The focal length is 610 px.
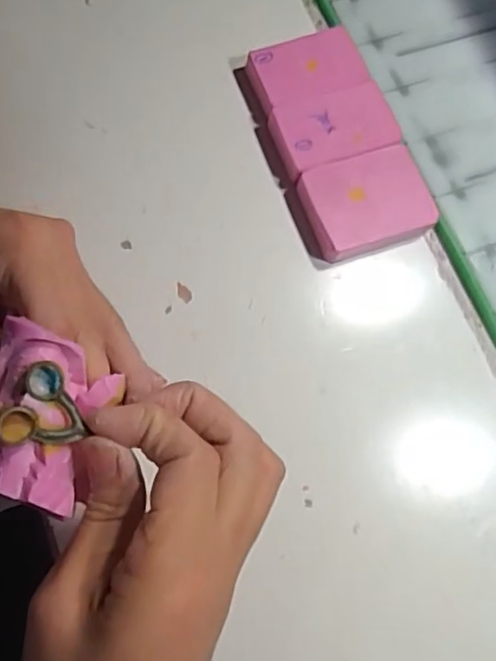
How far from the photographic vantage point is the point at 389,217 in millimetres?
353

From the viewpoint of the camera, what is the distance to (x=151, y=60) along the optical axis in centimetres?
38.3

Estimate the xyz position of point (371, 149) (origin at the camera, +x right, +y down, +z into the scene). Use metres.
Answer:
(0.071, -0.110, 0.362)

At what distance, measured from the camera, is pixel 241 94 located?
38.1 cm

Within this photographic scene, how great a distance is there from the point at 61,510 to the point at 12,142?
244mm

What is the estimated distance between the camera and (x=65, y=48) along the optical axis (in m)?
0.373

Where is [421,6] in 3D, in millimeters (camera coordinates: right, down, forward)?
(114, -219, 401)

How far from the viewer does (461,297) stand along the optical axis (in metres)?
0.369

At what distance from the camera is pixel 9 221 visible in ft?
0.765

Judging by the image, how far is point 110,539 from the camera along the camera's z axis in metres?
0.207

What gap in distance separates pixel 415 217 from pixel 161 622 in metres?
0.257

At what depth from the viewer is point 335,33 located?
37.4 centimetres

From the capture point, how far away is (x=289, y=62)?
369mm

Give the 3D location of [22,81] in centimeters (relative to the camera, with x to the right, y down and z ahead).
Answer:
(-14.6, -16.2, 36.5)

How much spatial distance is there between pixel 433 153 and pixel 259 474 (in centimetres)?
24.8
